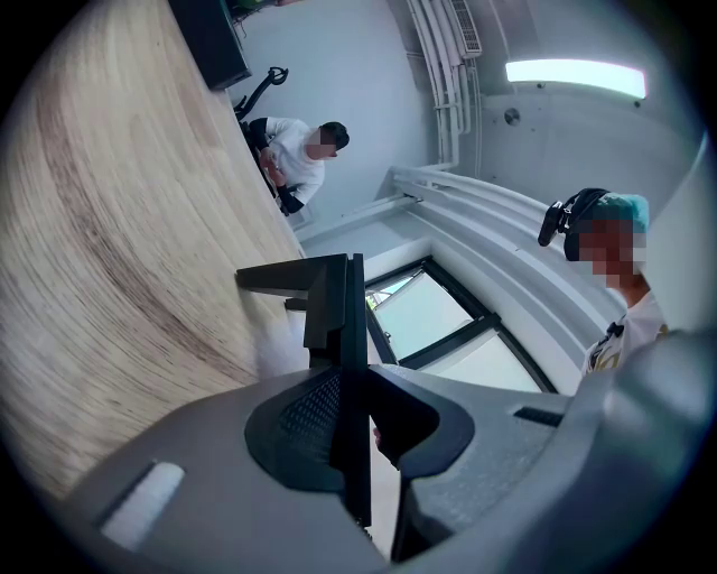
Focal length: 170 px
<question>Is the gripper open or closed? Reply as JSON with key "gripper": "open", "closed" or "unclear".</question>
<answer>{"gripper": "unclear"}</answer>
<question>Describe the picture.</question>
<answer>A tilted fisheye view from a gripper shows a wood-grain surface, a black angular object by the jaws, and two people in a white room with pipes, a window and a ceiling light.</answer>
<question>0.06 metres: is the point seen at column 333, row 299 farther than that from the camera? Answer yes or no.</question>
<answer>Yes.</answer>
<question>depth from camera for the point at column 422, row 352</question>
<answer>I'd say 1.07 metres.</answer>
